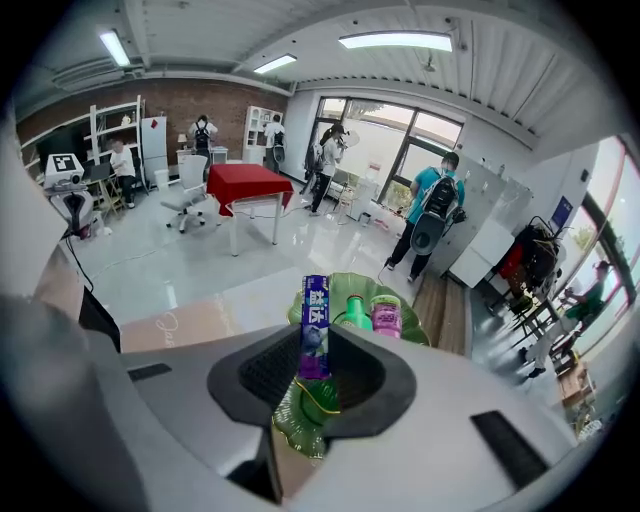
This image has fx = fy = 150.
Query: Estimate how far from the lens the point at (395, 189) is. In metres, please. Return JSON.
Result: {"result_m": 2.89}
Query: Can you tell me whether the point at (401, 126) or the point at (232, 253) is closer to the camera? Return JSON.
Result: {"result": "point at (232, 253)"}
Query: Which is nearer in depth, the point at (252, 269) or the point at (391, 129)? Return JSON.
Result: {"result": "point at (252, 269)"}
Query: How far off is the point at (391, 129) from the point at (395, 189) in metres? Return JSON.
Result: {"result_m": 1.27}
Query: Please tell me the depth of the point at (386, 217) as seen from the camera. In metres, please. Return JSON.
Result: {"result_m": 2.75}
Query: Depth reading at the point at (360, 320) in metres? Return JSON.
Result: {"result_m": 0.15}
